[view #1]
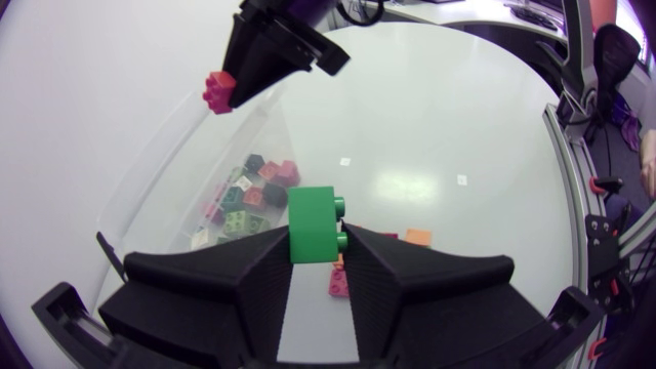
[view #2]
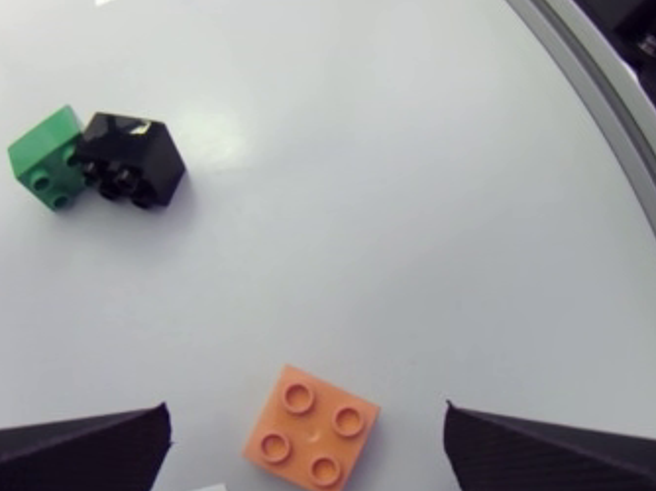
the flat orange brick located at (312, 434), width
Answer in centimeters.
Around 3.1 cm.
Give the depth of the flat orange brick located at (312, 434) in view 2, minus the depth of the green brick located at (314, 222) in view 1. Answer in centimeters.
3.9 cm.
